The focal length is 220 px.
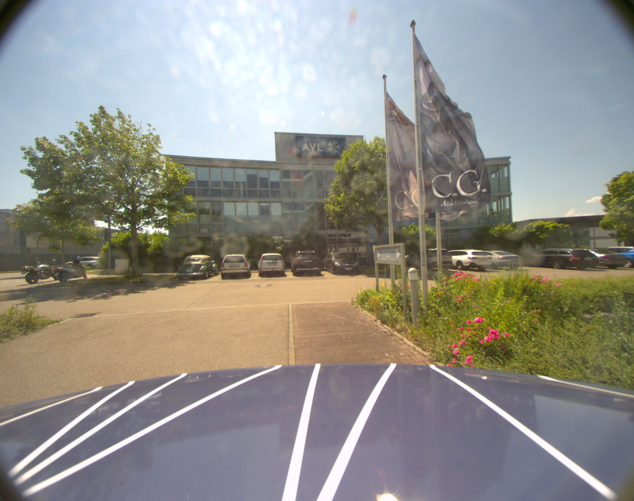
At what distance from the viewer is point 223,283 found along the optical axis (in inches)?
485

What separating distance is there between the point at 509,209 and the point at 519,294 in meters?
26.7

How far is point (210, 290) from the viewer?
34.5 feet

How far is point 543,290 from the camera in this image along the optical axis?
20.4 feet

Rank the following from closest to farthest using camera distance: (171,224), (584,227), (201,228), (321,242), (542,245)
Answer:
(171,224), (321,242), (201,228), (542,245), (584,227)

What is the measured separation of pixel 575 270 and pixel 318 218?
21.8 meters

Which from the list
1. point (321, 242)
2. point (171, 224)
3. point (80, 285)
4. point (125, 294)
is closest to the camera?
point (125, 294)

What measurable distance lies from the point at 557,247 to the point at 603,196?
6489 mm

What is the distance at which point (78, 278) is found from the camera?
13368mm

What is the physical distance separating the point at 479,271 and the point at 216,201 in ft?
77.7

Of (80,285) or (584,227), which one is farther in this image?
(584,227)

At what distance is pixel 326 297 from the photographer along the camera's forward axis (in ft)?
27.9

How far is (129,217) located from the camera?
12404 millimetres

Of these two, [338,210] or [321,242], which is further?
[321,242]

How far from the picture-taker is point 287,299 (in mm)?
8257

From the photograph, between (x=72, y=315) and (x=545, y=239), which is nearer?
(x=72, y=315)

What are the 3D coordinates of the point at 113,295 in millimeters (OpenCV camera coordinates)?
(-8623, 1794, 9360)

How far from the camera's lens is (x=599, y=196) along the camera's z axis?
74.0 ft

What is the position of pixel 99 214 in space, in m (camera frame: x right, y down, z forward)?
(-13.51, -2.37, 13.75)

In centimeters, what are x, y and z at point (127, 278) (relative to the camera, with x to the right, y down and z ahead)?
(-1138, 155, 1331)

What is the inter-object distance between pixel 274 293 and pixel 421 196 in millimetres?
6745

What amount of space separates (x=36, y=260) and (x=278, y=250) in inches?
1258

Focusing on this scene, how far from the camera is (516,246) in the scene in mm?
21632
